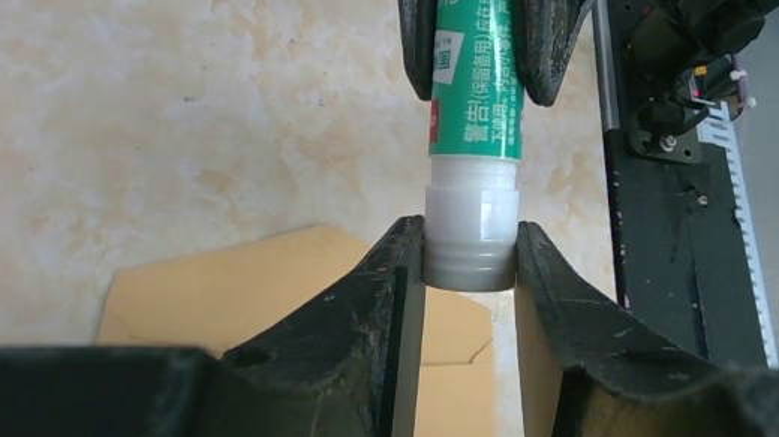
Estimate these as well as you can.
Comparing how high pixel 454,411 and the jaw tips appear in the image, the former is lower.
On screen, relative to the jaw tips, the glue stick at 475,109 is higher.
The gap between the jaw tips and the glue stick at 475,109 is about 4 cm.
